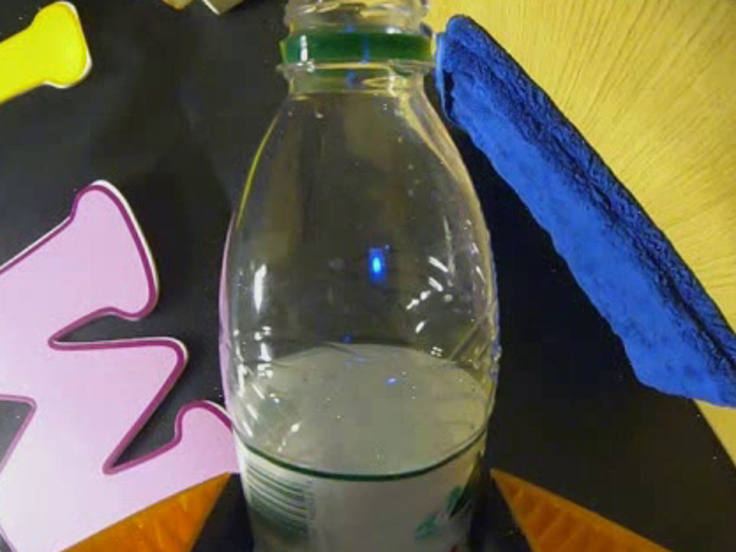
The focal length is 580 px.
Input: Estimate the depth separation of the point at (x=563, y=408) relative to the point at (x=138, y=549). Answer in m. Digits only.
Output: 0.319
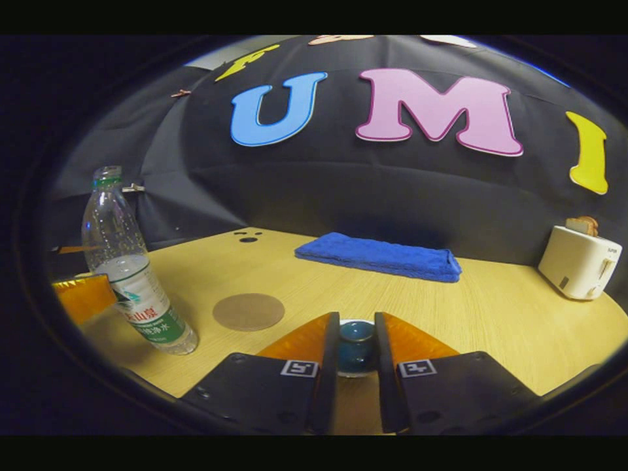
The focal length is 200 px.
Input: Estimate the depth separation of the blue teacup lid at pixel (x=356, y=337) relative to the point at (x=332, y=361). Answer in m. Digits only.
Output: 0.036
